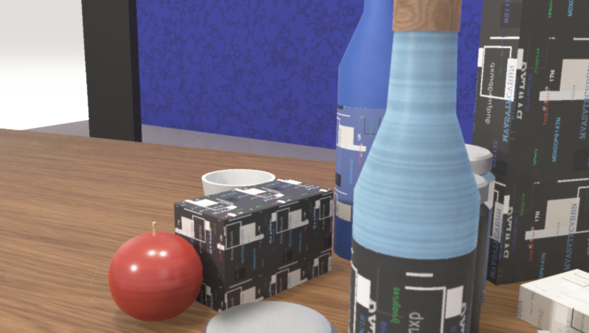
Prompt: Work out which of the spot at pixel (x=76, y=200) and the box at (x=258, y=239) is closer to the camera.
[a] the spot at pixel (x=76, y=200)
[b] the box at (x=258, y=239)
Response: [b]

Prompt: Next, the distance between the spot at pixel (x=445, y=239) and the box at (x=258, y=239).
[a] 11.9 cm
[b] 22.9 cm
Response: [b]

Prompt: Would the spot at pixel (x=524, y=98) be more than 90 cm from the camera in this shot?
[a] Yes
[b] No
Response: [b]

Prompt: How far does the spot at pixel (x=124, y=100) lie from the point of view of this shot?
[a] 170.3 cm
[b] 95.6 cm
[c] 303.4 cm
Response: [a]

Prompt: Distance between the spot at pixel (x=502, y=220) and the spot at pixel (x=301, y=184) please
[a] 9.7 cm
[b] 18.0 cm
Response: [b]

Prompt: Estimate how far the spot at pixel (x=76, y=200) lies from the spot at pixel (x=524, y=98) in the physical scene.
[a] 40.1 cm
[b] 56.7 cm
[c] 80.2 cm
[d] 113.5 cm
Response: [b]

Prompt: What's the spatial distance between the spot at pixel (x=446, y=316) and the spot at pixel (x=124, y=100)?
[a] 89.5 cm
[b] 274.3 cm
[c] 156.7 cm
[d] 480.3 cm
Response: [c]

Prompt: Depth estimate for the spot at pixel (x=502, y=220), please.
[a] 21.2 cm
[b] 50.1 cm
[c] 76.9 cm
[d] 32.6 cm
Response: [b]

